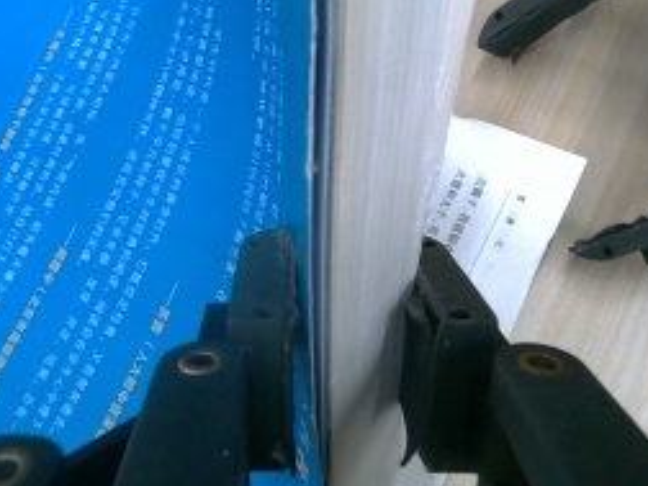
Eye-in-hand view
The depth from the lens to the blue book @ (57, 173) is 20.6 centimeters.
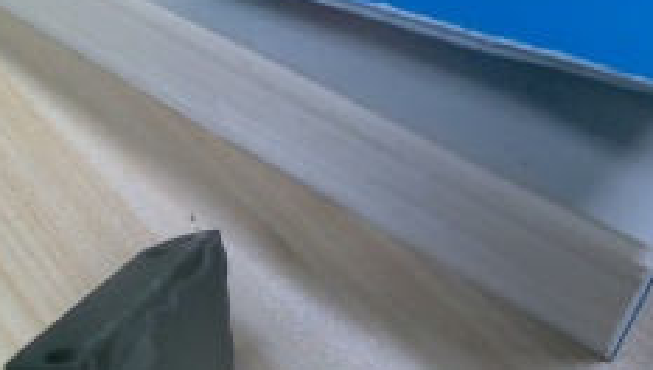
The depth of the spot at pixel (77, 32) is 14.0 centimeters.
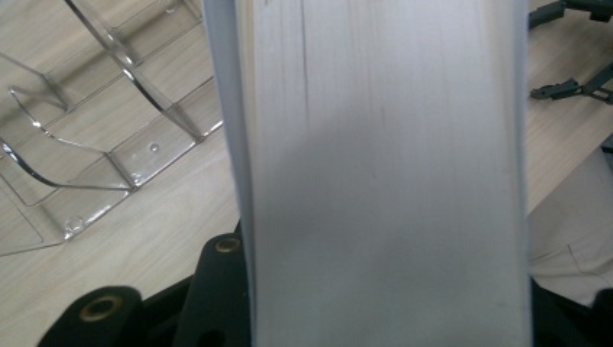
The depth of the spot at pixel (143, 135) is 30.8 centimeters.
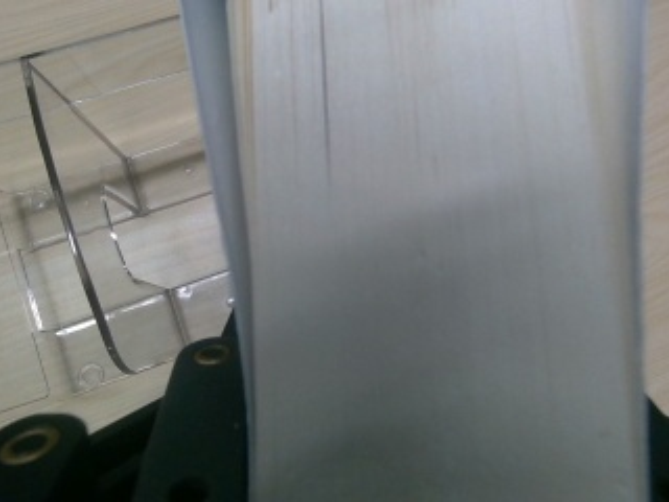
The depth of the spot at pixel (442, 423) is 6.0 centimeters.
